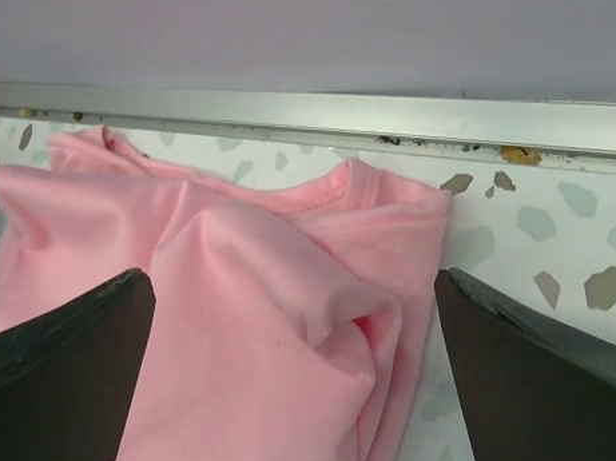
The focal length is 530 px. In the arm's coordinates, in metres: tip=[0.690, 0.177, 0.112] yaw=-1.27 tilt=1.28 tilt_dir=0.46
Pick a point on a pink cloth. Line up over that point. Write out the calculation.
Pink cloth: pixel (283, 356)
Spot straight below the gripper: (335, 301)
Gap right in the image ≈ -0.037 m
Gap up in the image ≈ -0.012 m
Image right, in the arm's axes = (cos(yaw), sin(yaw)) = (cos(-1.27), sin(-1.27)) = (0.296, -0.955)
Image up, in the arm's axes = (-sin(yaw), cos(yaw)) = (0.955, 0.296)
Move = gap right × image right + gap up × image up = -0.037 × (0.296, -0.955) + (-0.012) × (0.955, 0.296) = (-0.022, 0.032) m
Target = tip + move = (0.690, 0.177) + (-0.022, 0.032) = (0.668, 0.209) m
Length of the move = √((-0.022)² + 0.032²) = 0.039 m
Lined up before the move (within 0.02 m)? 0.039 ≥ 0.02, so no
